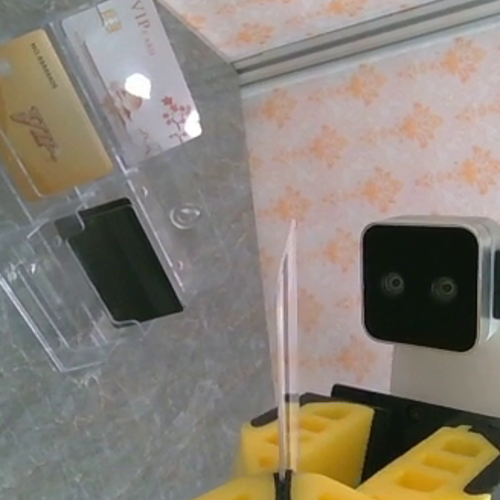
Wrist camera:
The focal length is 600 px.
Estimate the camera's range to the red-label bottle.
Red-label bottle not visible
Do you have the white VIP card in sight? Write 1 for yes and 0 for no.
1
